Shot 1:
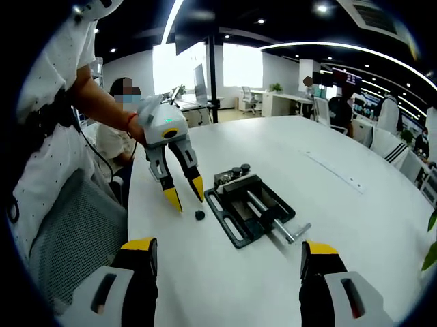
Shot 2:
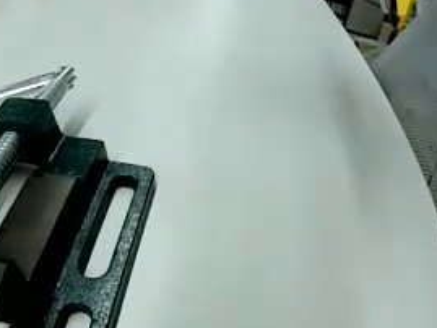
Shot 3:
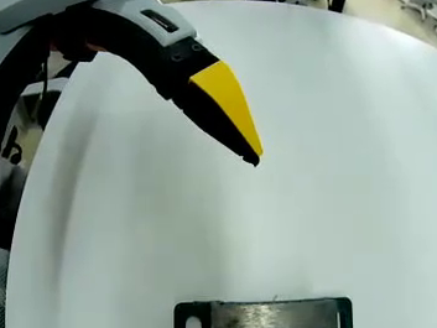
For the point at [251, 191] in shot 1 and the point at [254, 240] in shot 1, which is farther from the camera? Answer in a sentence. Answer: The more distant is the point at [251, 191] in shot 1.
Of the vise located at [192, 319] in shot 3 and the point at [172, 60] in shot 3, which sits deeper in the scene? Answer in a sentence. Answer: The vise located at [192, 319] in shot 3 is the farther one.
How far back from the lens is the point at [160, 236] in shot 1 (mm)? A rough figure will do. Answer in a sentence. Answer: The depth is 228 mm.
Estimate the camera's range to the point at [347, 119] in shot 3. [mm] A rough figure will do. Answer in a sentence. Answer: The camera is 272 mm from the point at [347, 119] in shot 3.
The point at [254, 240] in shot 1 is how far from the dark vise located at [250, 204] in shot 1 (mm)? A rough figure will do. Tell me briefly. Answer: Looks like 67 mm.
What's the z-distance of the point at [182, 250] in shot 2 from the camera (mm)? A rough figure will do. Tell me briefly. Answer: 155 mm, roughly.
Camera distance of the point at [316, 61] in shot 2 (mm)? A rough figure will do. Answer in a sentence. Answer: I'd say 342 mm.
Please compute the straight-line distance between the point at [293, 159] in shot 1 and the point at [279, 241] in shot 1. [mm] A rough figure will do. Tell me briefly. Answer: roughly 311 mm
